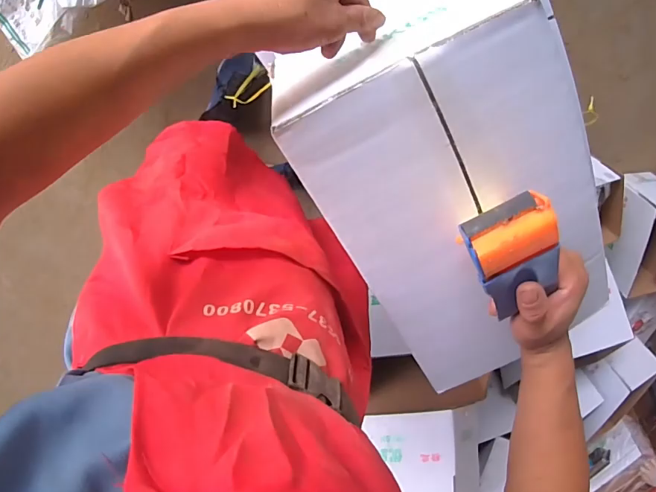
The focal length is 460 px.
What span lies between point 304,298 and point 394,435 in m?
0.827

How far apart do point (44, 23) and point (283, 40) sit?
2.869 ft

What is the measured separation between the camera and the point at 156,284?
0.411 meters

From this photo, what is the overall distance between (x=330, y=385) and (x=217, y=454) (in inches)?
7.01

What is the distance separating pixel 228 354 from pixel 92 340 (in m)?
0.160

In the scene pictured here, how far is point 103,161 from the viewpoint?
4.237 feet

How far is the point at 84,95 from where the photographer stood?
9.47 inches

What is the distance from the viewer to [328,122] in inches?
13.31

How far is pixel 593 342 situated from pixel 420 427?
0.669 meters

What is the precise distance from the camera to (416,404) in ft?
3.729

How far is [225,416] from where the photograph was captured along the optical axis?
0.753 ft

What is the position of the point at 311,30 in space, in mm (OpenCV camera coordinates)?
(-11, -152, 300)

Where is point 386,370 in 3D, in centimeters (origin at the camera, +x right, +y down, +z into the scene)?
(15.2, 32.4, 115.2)

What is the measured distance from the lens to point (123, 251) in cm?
45.7

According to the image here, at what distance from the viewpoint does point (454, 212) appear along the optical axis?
0.395 meters

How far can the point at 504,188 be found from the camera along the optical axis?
1.248 feet

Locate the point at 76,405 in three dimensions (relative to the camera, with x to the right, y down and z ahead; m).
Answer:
(-0.132, 0.090, 0.209)
